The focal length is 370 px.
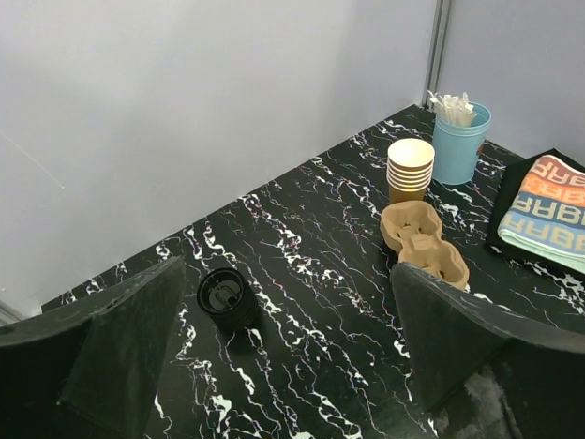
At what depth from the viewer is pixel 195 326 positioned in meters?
0.69

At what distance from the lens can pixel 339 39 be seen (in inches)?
32.03

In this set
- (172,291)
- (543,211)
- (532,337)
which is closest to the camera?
(532,337)

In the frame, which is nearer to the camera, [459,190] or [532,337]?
[532,337]

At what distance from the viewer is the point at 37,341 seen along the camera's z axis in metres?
0.06

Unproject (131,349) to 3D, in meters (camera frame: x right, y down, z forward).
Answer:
(-0.045, 0.036, 0.101)

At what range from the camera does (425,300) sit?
0.375 feet

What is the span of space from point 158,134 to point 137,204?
16.0 cm

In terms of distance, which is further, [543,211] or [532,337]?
[543,211]

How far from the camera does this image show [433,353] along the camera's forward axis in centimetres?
10.7

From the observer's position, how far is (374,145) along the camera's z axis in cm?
98.9

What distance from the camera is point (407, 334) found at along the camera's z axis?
0.13 meters

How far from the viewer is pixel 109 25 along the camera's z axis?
1.815 ft

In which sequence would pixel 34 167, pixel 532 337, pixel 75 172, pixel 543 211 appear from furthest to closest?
pixel 543 211 > pixel 75 172 > pixel 34 167 > pixel 532 337

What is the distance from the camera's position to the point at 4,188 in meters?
0.60

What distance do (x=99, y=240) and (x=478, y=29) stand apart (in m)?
1.00

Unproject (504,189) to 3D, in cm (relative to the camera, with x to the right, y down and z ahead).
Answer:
(46.6, -6.7, 79.8)

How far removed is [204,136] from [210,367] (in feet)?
1.48

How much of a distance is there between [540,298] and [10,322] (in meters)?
1.01

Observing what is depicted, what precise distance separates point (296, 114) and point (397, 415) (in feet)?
2.13

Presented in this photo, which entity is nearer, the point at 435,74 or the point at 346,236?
the point at 346,236

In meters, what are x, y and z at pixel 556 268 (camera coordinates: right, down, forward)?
(0.492, 0.092, 0.674)

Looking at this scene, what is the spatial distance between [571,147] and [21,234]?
3.816 ft
